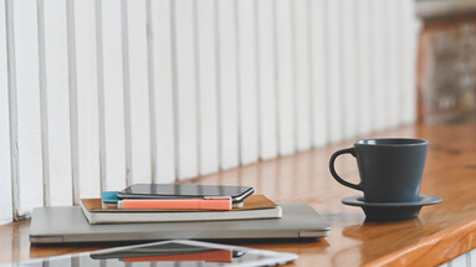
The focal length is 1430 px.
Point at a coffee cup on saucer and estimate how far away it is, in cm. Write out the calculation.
Position in the image: (388, 178)
Opposite edges: (348, 148), (421, 206)
Size in pixels = √((421 − 348)² + (206 − 148)²) = 93 px
Real size ≈ 10.6 cm
Depth = focal length × real size / size in pixels = 1430 × 10.6 / 93 = 163.0 cm
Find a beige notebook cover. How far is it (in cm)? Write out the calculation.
Position in the image: (178, 215)
Opposite edges: (83, 212), (280, 210)
Size in pixels = √((280 − 83)² + (212 − 210)²) = 197 px
Real size ≈ 21.1 cm
Depth = focal length × real size / size in pixels = 1430 × 21.1 / 197 = 153.2 cm
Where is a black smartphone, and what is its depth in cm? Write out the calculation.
Position in the image: (184, 191)
Opposite edges: (119, 191), (254, 191)
Size in pixels = 254 − 119 = 135 px
Real size ≈ 14.7 cm
Depth = focal length × real size / size in pixels = 1430 × 14.7 / 135 = 155.7 cm
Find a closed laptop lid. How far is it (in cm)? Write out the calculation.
Position in the image: (201, 230)
Opposite edges: (30, 230), (328, 225)
Size in pixels = √((328 − 30)² + (230 − 225)²) = 298 px
Real size ≈ 31.7 cm
Depth = focal length × real size / size in pixels = 1430 × 31.7 / 298 = 152.1 cm
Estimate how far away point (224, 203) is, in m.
1.542
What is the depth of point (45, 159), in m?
1.778
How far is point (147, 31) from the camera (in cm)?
198.7
